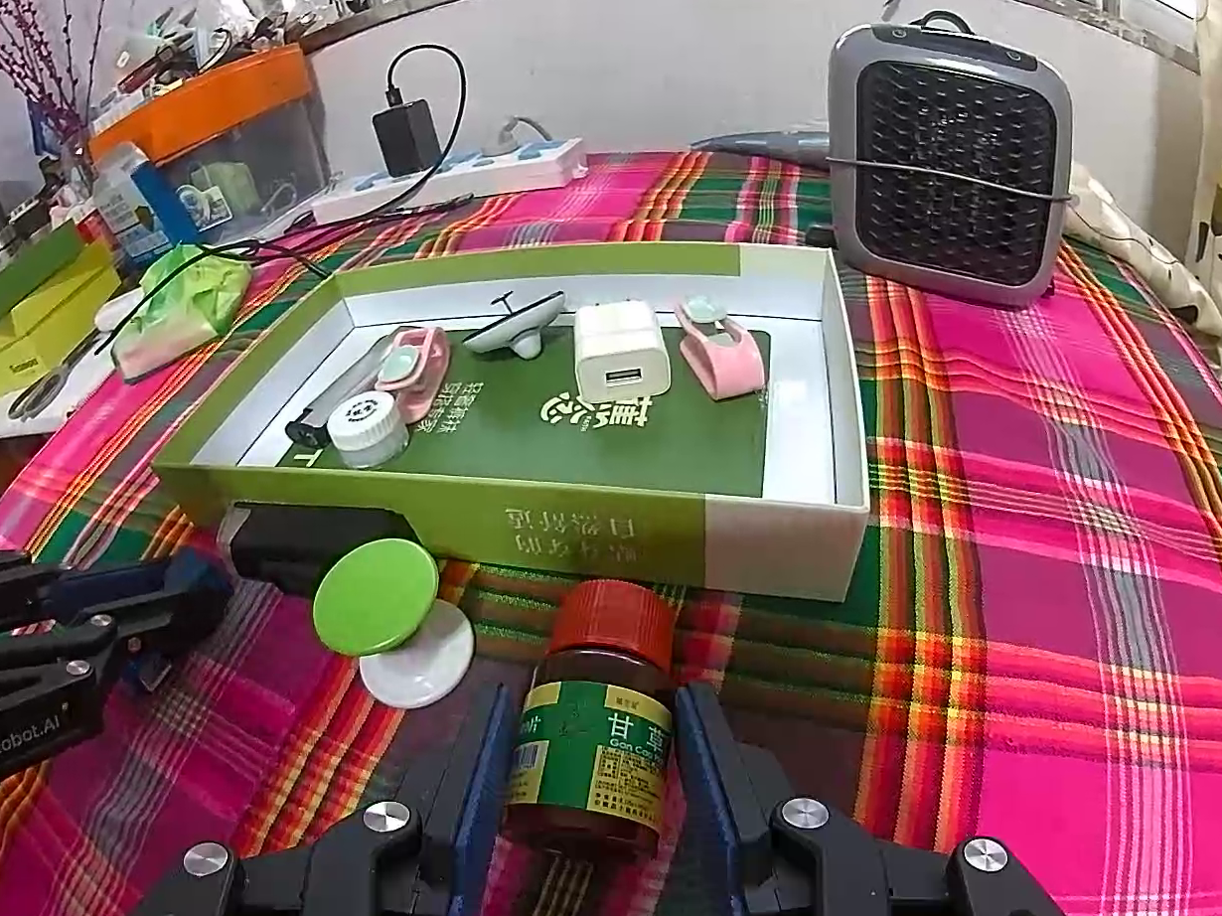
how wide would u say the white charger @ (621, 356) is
1.2 in

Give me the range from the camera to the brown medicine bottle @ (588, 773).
4.1 in

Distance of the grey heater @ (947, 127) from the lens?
7.1 in

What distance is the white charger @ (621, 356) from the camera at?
8.0 in

